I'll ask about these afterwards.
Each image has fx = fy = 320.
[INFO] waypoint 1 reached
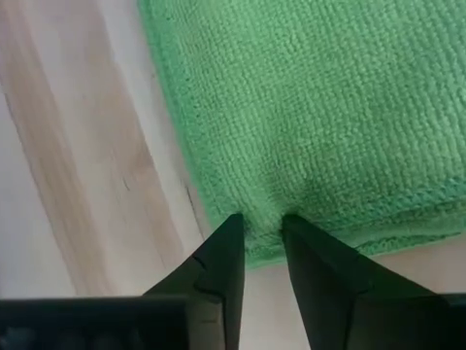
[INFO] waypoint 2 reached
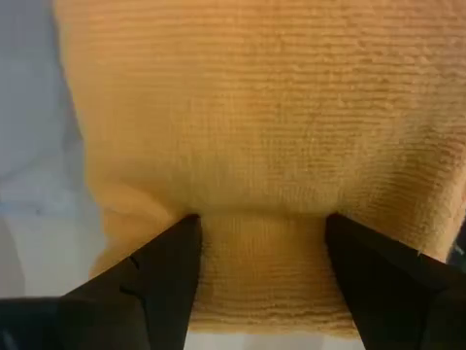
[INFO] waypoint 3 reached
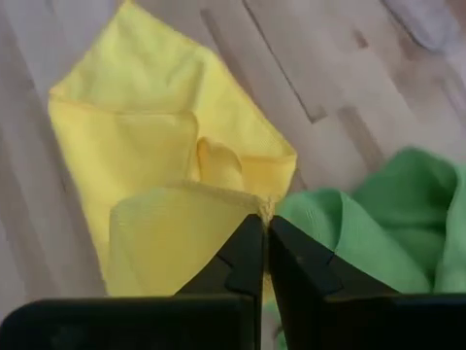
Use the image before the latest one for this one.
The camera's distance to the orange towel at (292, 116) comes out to 9.4 centimeters.
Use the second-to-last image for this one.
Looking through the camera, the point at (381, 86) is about 8.9 centimeters away.
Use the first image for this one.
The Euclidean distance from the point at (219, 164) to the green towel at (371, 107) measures 5.5 centimeters.
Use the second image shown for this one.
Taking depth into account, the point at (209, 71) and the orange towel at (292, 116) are 2.8 centimeters apart.
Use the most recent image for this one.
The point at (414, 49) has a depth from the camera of 30.3 centimeters.
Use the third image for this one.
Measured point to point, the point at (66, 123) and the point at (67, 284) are 14.8 centimeters apart.
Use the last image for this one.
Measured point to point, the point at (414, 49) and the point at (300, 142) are 14.7 centimeters apart.
